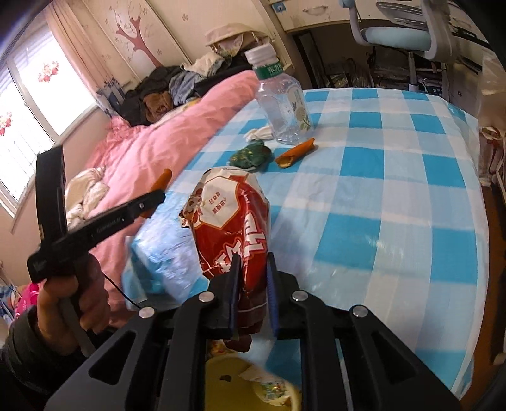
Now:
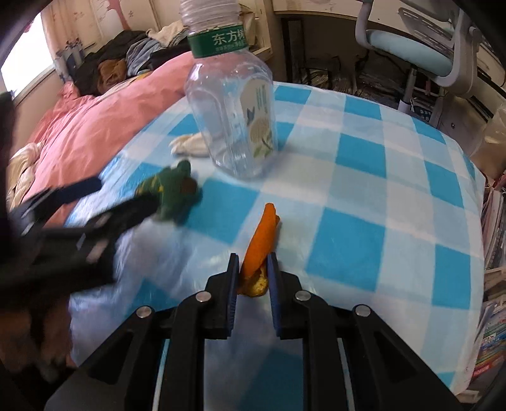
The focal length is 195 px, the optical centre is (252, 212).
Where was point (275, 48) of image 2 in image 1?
[296, 63]
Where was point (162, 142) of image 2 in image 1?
[236, 138]
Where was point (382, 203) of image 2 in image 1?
[380, 139]
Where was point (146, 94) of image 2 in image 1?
[209, 112]
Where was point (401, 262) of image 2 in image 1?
[397, 164]
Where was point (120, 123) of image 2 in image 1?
[195, 132]
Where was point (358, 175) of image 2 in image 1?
[363, 130]
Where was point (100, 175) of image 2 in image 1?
[188, 166]
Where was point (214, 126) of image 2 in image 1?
[276, 115]
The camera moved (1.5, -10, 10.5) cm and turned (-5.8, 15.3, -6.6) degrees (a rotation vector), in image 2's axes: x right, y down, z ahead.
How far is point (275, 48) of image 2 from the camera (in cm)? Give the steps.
Match in image 1: (296, 63)
Lens distortion: too large to triangulate
Estimated depth ≈ 66.7 cm
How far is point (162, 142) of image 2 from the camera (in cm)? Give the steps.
Match in image 1: (236, 138)
Lens distortion: too large to triangulate
Estimated depth ≈ 24.0 cm
